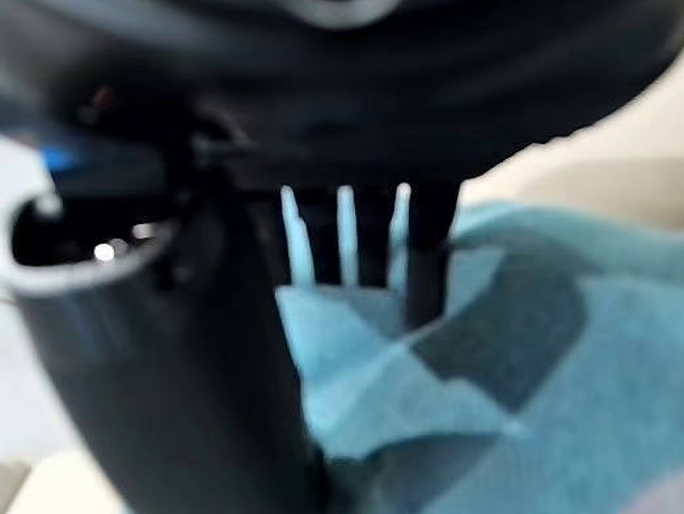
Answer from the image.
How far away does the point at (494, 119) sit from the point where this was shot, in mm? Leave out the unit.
59
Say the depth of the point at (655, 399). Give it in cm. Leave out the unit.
9.6
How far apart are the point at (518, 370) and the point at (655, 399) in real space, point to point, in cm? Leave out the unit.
3.4
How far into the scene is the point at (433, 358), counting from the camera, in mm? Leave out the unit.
112
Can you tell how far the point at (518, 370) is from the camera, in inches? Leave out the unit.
4.1
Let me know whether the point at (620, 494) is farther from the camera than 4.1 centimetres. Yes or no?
Yes
